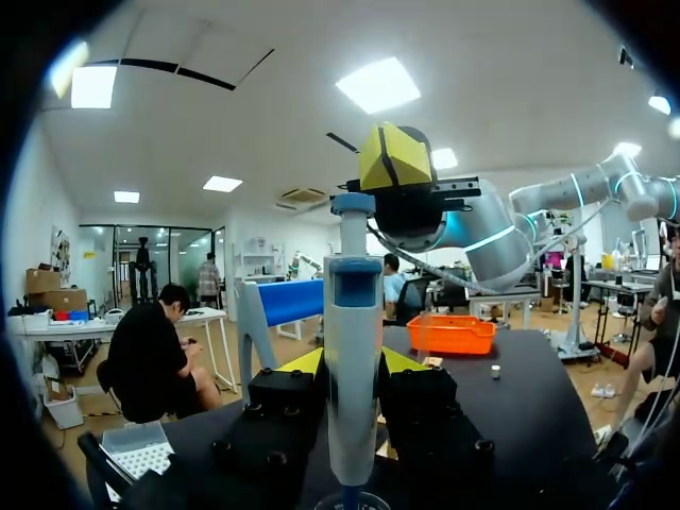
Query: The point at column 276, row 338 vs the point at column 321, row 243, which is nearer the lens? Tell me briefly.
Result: That would be the point at column 276, row 338.
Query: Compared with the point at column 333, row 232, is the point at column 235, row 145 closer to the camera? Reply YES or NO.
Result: YES.
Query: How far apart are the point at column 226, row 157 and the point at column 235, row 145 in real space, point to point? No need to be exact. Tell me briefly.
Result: I get 0.4m.
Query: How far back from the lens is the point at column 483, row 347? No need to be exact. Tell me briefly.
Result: 0.6m.
